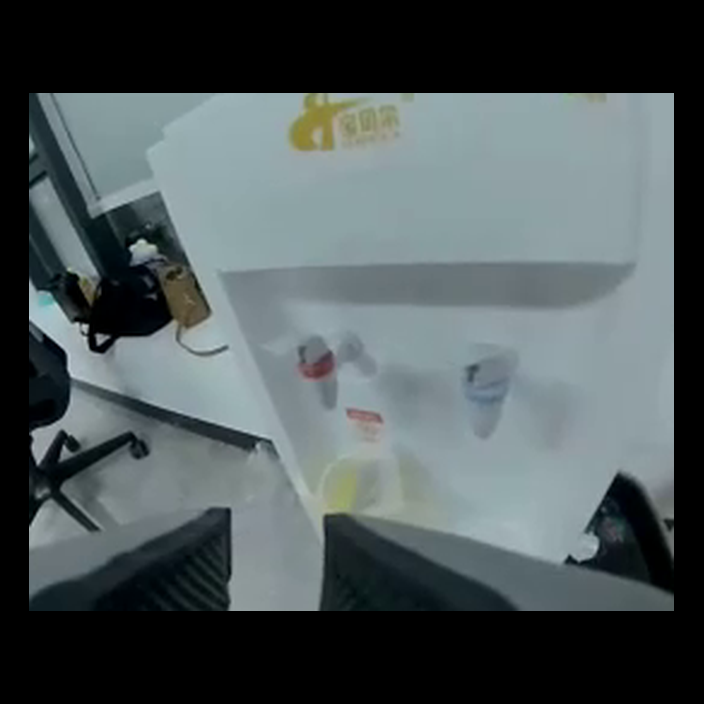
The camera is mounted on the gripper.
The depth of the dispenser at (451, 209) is 16.2 centimetres.
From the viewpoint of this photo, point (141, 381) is 112.6 centimetres away.
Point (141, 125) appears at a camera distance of 88.2 centimetres.
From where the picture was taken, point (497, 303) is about 22.0 centimetres away.
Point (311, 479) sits 39.8 centimetres from the camera.
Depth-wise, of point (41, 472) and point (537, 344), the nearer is point (537, 344).
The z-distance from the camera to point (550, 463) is 26.8 centimetres.
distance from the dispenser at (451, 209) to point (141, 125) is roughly 117.4 centimetres
